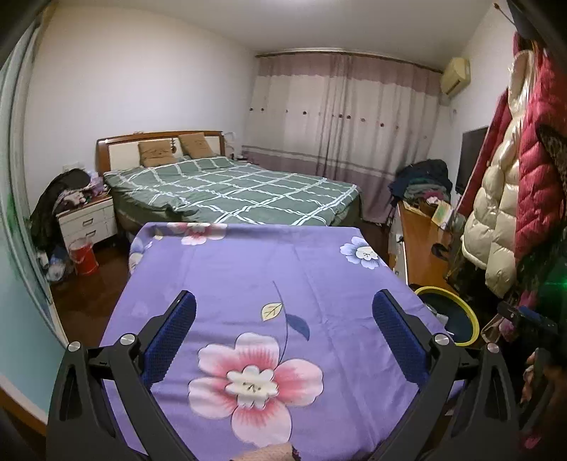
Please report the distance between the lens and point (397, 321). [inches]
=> around 3.2 in
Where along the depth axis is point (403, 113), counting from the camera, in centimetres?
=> around 232.6 cm
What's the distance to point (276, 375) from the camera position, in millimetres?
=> around 238 mm
